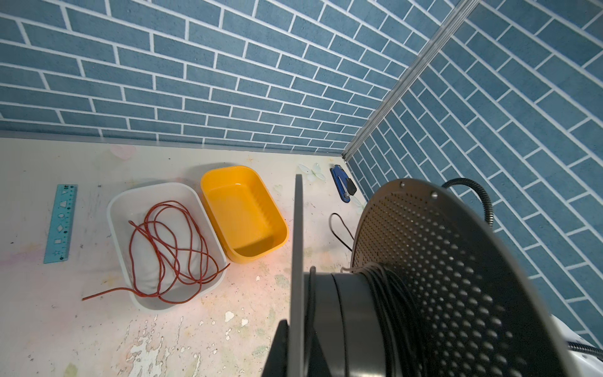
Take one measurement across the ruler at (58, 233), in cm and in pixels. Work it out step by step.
Physical span ≈ 15.6 cm
Opposite edges: (55, 261), (66, 184)
Span in pixels = √((66 − 55)² + (261 − 184)²) = 78 px
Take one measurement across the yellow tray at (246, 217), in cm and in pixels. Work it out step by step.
Physical span ≈ 24.4 cm
Opposite edges: (222, 168), (263, 255)
Span in pixels = √((263 − 222)² + (255 − 168)²) = 96 px
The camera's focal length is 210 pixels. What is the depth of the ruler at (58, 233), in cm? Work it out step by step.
Depth = focal length × physical span ÷ span in pixels = 210 × 15.6 ÷ 78 = 42.0 cm
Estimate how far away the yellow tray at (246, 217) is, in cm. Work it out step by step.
Depth = focal length × physical span ÷ span in pixels = 210 × 24.4 ÷ 96 = 53.4 cm
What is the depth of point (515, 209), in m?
0.560
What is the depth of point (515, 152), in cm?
55.2
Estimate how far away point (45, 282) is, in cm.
36.0
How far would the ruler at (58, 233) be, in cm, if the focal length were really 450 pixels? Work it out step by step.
Depth = focal length × physical span ÷ span in pixels = 450 × 15.6 ÷ 78 = 90.0 cm
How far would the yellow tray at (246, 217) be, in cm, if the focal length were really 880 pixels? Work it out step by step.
Depth = focal length × physical span ÷ span in pixels = 880 × 24.4 ÷ 96 = 223.7 cm
